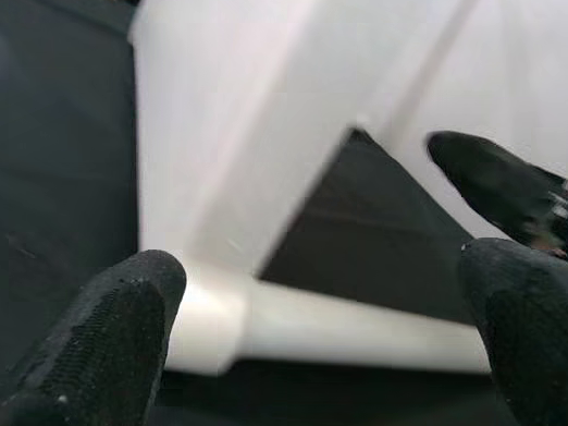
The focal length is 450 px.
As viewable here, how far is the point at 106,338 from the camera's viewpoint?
0.067m

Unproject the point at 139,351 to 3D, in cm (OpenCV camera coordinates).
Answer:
(-2.5, 2.4, 7.7)

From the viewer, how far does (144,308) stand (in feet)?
0.260

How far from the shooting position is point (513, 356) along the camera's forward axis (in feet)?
0.254

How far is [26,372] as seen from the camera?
0.197 ft

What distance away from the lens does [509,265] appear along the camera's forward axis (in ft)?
0.272

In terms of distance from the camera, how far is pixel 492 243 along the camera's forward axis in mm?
94

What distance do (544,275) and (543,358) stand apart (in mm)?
14

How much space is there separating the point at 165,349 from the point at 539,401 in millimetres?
72

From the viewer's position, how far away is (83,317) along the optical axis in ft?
0.224

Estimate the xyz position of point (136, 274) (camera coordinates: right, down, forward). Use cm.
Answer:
(-2.7, 1.1, 8.3)

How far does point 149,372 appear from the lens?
8.3 centimetres

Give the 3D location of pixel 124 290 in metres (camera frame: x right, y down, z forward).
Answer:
(-0.027, 0.013, 0.076)

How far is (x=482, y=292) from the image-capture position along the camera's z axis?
0.087 meters
